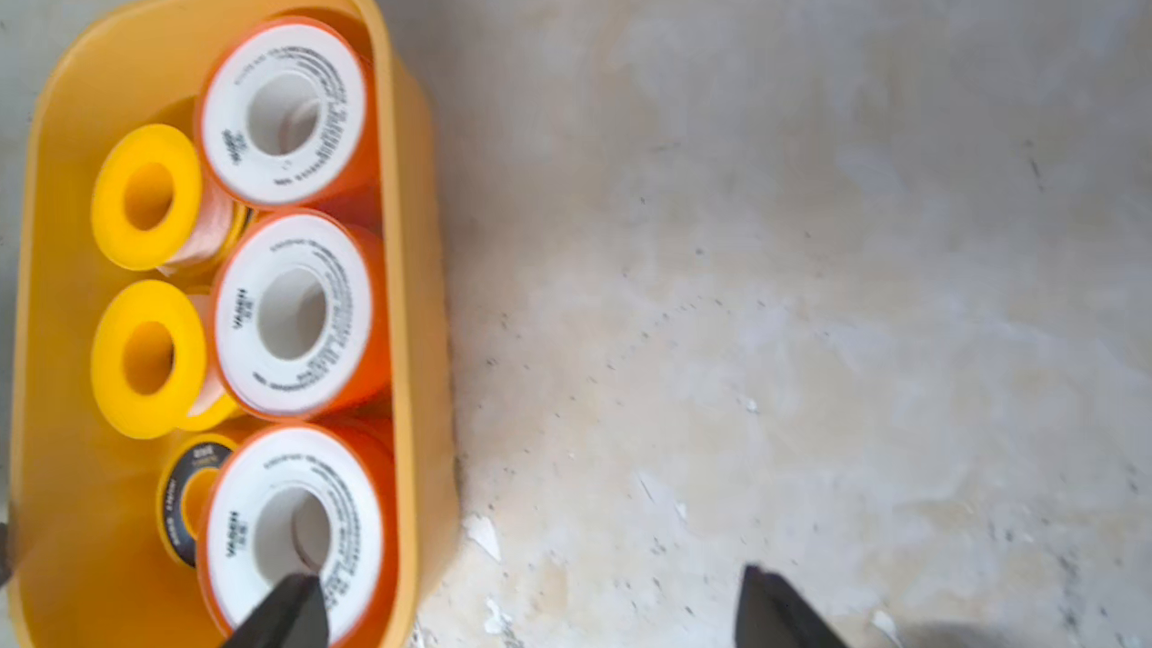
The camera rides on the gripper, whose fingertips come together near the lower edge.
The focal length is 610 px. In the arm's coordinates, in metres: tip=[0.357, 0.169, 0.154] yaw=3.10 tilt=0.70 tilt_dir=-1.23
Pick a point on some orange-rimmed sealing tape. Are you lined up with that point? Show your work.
Orange-rimmed sealing tape: at (299, 298)
Spot straight below the gripper: (620, 478)
Gap right in the image ~ -0.109 m
Gap up in the image ~ 0.060 m
Image right, in the arm's axes = (cos(yaw), sin(yaw)) = (cos(3.10), sin(3.10)) = (-0.999, 0.042)
Image up, in the arm's axes = (-sin(yaw), cos(yaw)) = (-0.042, -0.999)
Move = gap right * image right + gap up * image up = -0.109 * (-0.999, 0.042) + 0.060 * (-0.042, -0.999) = (0.106, -0.065) m
Target = tip + move = (0.357, 0.169) + (0.106, -0.065) = (0.463, 0.104) m
Length of the move = sqrt(0.106**2 + (-0.065)**2) = 0.124 m
Lined up (within 0.02 m)? 0.124 >= 0.02, so no
